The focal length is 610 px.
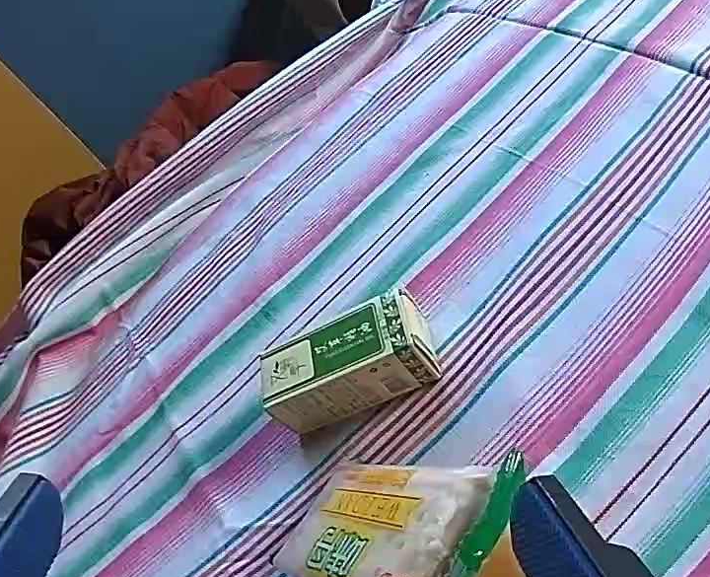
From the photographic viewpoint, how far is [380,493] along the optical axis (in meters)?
0.181

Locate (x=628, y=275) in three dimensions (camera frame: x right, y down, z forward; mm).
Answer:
(111, -6, 229)

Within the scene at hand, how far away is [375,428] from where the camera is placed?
24.9cm

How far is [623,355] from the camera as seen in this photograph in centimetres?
21.1

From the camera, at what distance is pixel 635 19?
314 millimetres

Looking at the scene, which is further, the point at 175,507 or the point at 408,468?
the point at 175,507

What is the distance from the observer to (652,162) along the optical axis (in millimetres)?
254

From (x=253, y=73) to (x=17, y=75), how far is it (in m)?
0.360

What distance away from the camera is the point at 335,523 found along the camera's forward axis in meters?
0.189

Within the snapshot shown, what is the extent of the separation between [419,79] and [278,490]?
271 millimetres

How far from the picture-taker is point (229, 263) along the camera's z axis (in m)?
0.366

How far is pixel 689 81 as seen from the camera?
0.267 metres

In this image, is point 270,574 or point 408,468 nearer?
point 408,468

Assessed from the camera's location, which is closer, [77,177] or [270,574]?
[270,574]

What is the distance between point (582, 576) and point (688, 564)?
0.351ft

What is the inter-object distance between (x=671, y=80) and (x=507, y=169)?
4.10 inches

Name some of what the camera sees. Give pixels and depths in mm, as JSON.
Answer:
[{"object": "noodle packet", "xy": [400, 546], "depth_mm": 150}, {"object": "green box", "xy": [347, 372], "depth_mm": 236}]

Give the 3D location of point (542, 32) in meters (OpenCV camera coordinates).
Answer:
(0.122, -0.162, 0.349)
